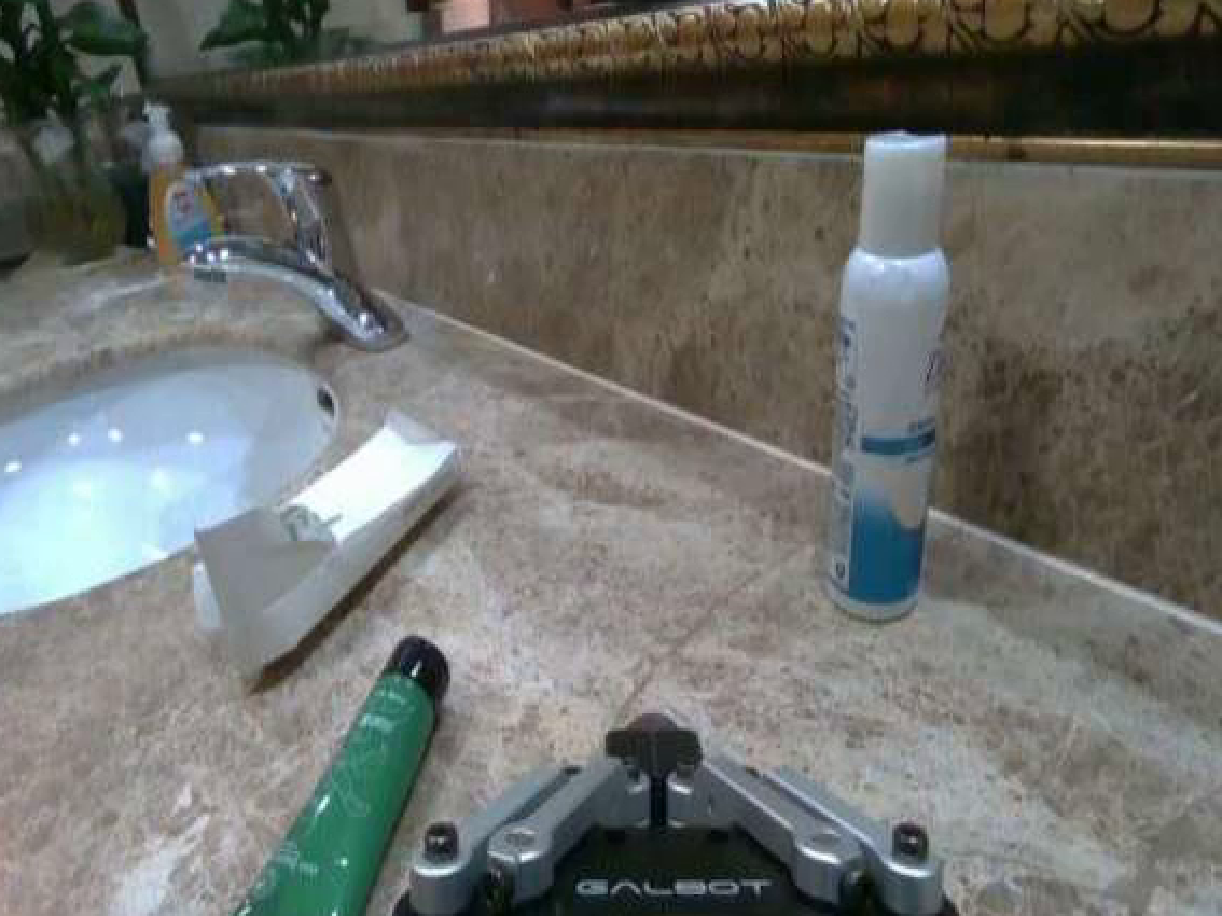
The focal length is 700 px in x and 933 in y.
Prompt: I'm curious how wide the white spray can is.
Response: 4 cm

